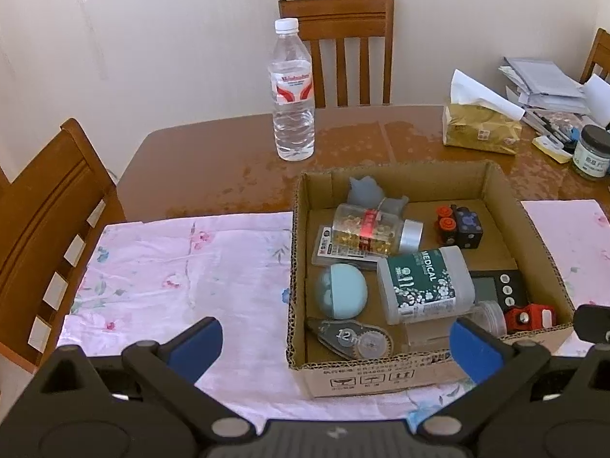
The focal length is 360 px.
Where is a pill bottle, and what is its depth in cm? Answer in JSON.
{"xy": [377, 228], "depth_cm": 36.1}
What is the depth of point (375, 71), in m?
1.205
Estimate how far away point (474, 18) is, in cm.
110.7
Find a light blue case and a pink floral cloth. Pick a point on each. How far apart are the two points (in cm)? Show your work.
Light blue case: pixel (342, 289), depth: about 34.3 cm
Pink floral cloth: pixel (172, 279), depth: about 40.4 cm
Difference in the image plane: about 20.5 cm
Depth difference = 40.4 - 34.3 = 6.1 cm
Distance = sqrt(difference in the image plane^2 + depth difference^2) = sqrt(20.5^2 + 6.1^2) = 21.4 cm
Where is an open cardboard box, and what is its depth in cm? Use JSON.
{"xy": [396, 175], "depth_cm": 43.5}
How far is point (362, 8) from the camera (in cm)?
103.5
